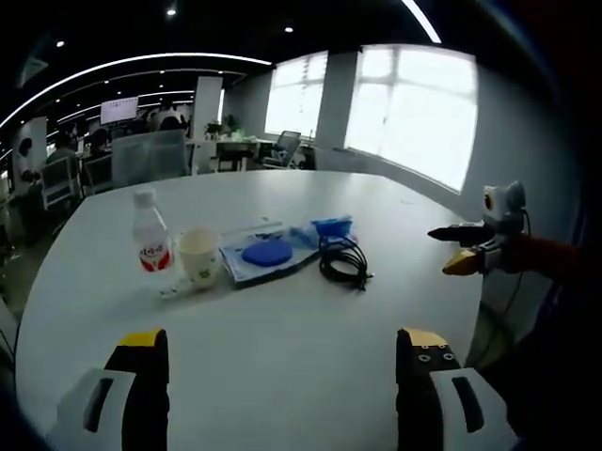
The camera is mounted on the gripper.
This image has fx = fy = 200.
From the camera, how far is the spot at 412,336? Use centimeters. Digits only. 8.5
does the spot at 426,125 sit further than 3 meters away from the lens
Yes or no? No
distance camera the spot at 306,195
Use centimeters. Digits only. 73.5
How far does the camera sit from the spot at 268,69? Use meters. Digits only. 3.654
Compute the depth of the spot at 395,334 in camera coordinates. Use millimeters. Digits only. 271
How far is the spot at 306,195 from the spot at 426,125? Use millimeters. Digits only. 2025
